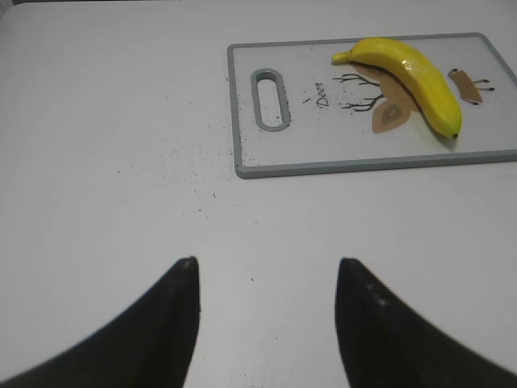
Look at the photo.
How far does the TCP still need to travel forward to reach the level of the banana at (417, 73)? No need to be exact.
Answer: 37 centimeters
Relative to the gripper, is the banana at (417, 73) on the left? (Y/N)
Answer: N
